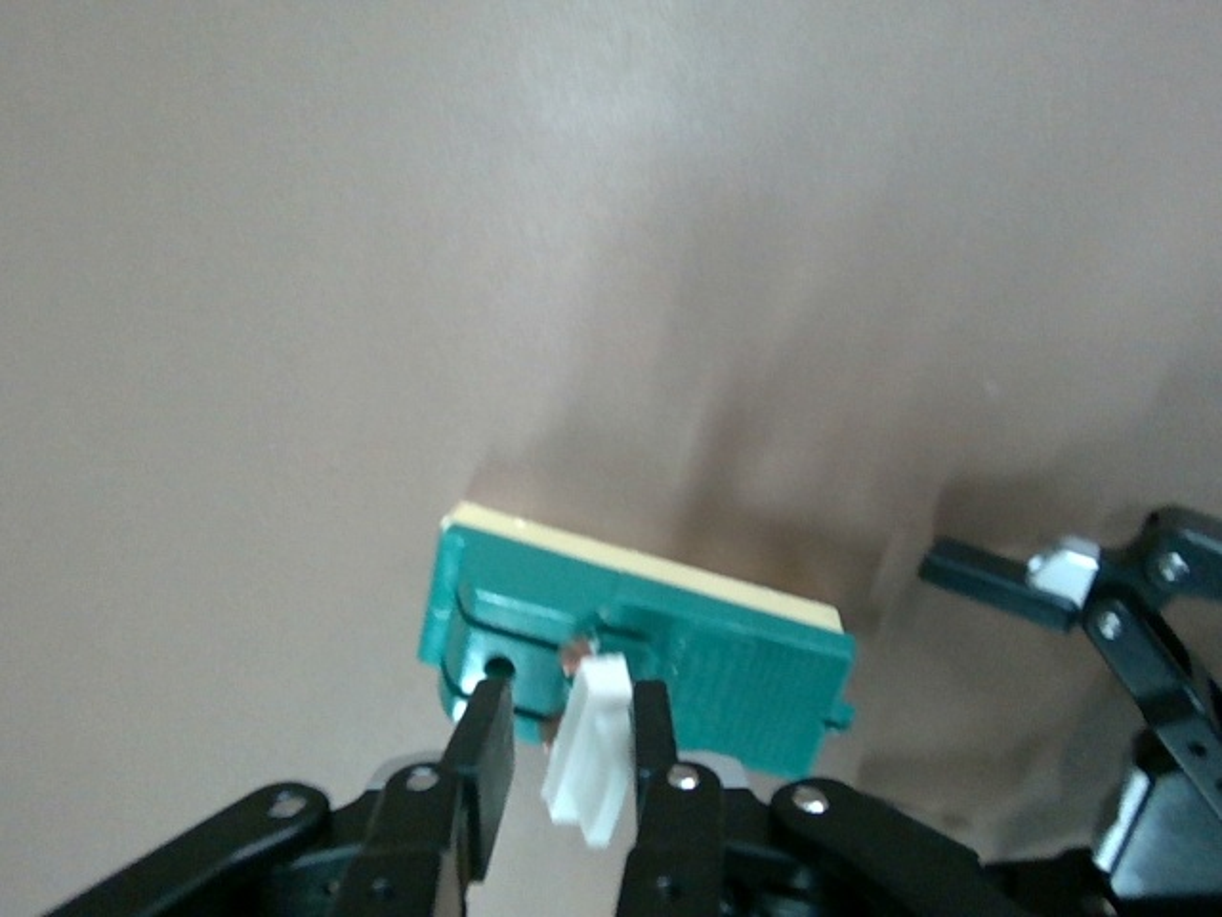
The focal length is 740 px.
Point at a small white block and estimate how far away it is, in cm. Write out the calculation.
Pixel: (587, 778)
Opposite edges: (574, 822), (623, 657)
Apparent size = sqrt((623 - 574)^2 + (822 - 657)^2) = 172 px
Actual size ≈ 3.8 cm
Depth = focal length * actual size / apparent size = 740 * 3.8 / 172 = 16.3 cm
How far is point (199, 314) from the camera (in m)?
0.219
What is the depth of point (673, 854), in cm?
9.2
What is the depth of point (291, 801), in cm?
11.0
